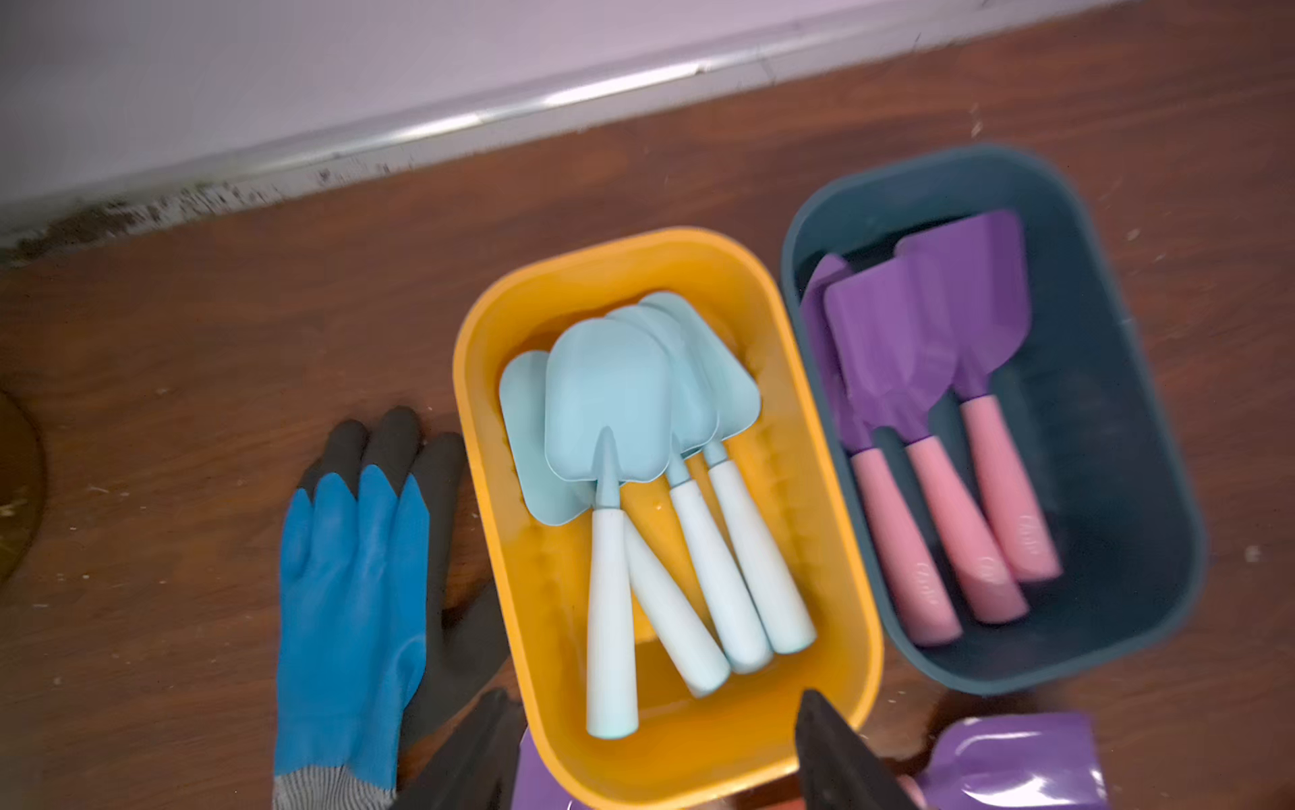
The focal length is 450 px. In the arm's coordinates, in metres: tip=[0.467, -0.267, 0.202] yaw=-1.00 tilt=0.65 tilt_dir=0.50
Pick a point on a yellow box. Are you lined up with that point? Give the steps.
Yellow box: at (473, 420)
Spot straight below the gripper: (634, 594)
Error right in the image ~ -0.079 m
Error up in the image ~ 0.079 m
Image right, in the arm's axes = (cos(yaw), sin(yaw)) = (cos(-1.00), sin(-1.00)) = (0.540, -0.841)
Image up, in the arm's axes = (-sin(yaw), cos(yaw)) = (0.841, 0.540)
Move = error right * image right + error up * image up = -0.079 * (0.540, -0.841) + 0.079 * (0.841, 0.540) = (0.024, 0.109) m
Target = tip + move = (0.467, -0.267) + (0.024, 0.109) = (0.491, -0.158) m
Length of the move = sqrt(0.024**2 + 0.109**2) = 0.112 m
Lined up (within 0.02 m)? 0.112 >= 0.02, so no
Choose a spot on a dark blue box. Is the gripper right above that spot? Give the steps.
Dark blue box: at (1121, 491)
Spot straight below the gripper: (634, 594)
Error right in the image ~ 0.269 m
Error up in the image ~ 0.049 m
Image right, in the arm's axes = (cos(yaw), sin(yaw)) = (cos(-1.00), sin(-1.00)) = (0.540, -0.841)
Image up, in the arm's axes = (-sin(yaw), cos(yaw)) = (0.841, 0.540)
Move = error right * image right + error up * image up = 0.269 * (0.540, -0.841) + 0.049 * (0.841, 0.540) = (0.186, -0.200) m
Target = tip + move = (0.467, -0.267) + (0.186, -0.200) = (0.653, -0.467) m
Length of the move = sqrt(0.186**2 + (-0.200)**2) = 0.273 m
Lined up (within 0.02 m)? 0.273 >= 0.02, so no
